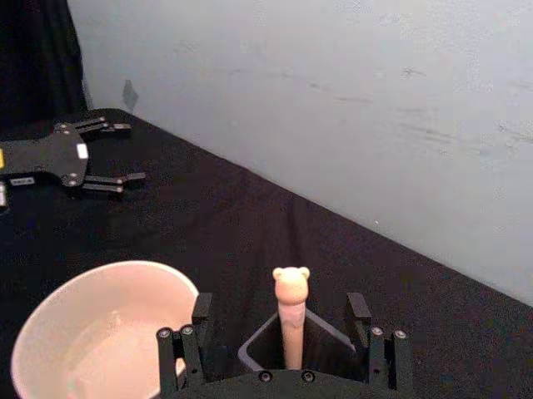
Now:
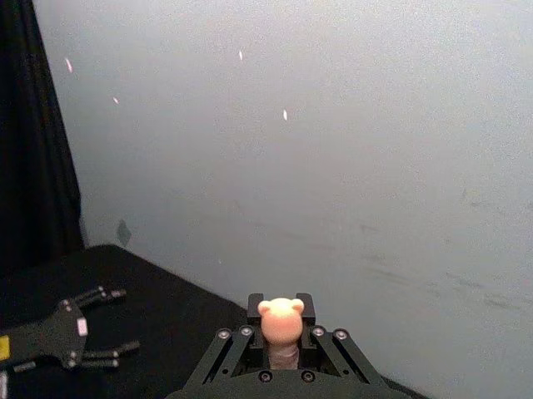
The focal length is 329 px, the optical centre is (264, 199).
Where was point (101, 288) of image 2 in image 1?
[102, 118]
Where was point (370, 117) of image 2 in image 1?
out of view
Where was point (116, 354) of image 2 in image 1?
[120, 181]
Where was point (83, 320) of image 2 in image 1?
[83, 145]
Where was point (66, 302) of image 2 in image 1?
[64, 126]
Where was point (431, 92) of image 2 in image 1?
out of view
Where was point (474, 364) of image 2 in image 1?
[504, 232]
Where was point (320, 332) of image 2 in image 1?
on the gripper
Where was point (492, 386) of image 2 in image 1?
[518, 254]
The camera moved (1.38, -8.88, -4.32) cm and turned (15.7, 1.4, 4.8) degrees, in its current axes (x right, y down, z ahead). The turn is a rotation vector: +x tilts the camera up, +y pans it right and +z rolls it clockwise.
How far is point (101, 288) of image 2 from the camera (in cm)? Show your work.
Match in image 1: (102, 118)
Lens distortion: small
With the camera's turn undone = (102, 118) rotated by (-15.7, -1.4, -4.8) degrees = (93, 223)
Shift in y = 223 - 288 = -65 px
Pixels from centre = 223 - 199 = 24 px
Depth = (focal length * move down - pixels from centre * move ahead) / shift = (329 * (-8.88) - 24 * (-4.32)) / (-65) = (-2921.52 - (-103.68)) / (-65) = -2817.84 / (-65) = 43.4 cm
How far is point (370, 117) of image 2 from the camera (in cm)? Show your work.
Match in image 1: out of view, so can't triangulate
Depth by eye: about 39.8 cm
